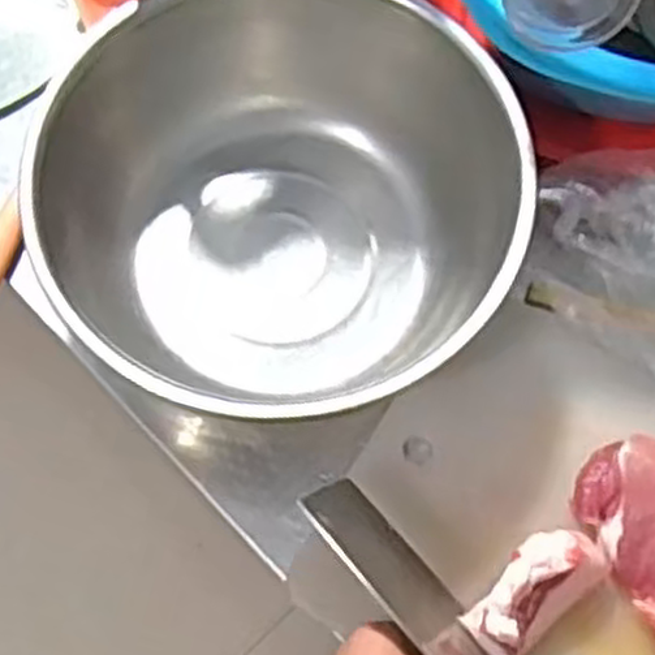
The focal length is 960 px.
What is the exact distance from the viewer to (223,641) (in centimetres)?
126.7

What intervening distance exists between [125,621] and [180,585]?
0.281 feet

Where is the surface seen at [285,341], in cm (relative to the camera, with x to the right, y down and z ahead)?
(-2.8, 0.9, 62.7)

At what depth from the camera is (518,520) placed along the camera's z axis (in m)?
0.595

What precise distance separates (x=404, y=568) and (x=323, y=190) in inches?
10.50

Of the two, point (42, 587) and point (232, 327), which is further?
point (42, 587)

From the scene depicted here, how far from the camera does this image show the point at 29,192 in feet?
1.770

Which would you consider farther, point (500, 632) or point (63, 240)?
point (63, 240)

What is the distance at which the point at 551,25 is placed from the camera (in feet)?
1.756

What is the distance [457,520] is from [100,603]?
2.647 feet

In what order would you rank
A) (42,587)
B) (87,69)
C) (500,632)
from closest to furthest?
1. (500,632)
2. (87,69)
3. (42,587)

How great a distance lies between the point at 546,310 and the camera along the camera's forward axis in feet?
2.086

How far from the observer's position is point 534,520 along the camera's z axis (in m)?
0.595

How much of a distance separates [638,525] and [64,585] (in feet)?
2.970

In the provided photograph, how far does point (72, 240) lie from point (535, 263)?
0.303 meters

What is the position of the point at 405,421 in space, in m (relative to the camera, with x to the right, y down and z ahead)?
(0.049, 0.059, 0.611)

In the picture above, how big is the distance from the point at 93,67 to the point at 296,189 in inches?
6.57

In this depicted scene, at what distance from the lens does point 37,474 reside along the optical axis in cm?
130.2

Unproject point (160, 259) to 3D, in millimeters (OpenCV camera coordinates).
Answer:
(-113, -46, 641)

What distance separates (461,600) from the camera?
0.563 m

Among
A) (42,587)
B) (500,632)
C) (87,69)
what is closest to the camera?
(500,632)

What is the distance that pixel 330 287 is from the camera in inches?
25.36
